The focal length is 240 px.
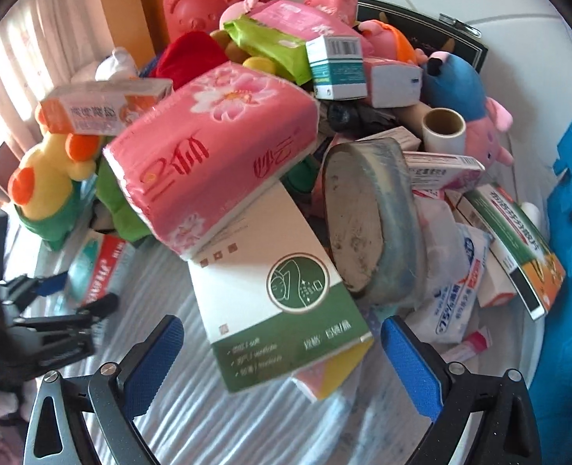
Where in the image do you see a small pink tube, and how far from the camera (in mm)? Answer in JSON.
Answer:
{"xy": [470, 343], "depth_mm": 154}

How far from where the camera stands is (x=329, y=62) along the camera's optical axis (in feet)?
0.494

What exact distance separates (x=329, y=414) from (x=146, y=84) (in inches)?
11.26

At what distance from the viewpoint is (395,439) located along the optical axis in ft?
0.401

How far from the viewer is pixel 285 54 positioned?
174 mm

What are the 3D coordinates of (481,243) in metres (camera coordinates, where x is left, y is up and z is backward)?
(-0.156, -0.005, -0.145)

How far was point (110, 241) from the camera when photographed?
210 millimetres

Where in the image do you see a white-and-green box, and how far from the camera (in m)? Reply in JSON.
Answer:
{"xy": [279, 293], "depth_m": 0.112}

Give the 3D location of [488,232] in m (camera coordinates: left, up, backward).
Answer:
(-0.182, 0.003, -0.160)

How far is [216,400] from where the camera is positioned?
0.144m

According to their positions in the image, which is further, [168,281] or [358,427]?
[168,281]

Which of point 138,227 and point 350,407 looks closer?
point 350,407

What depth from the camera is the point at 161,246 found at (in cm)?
20.9

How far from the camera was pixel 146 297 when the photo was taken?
18.4 cm

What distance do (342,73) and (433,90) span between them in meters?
0.164

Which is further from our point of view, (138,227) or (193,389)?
(138,227)

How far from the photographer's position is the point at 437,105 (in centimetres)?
23.6

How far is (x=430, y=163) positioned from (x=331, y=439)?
225 millimetres

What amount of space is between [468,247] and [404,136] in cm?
11.4
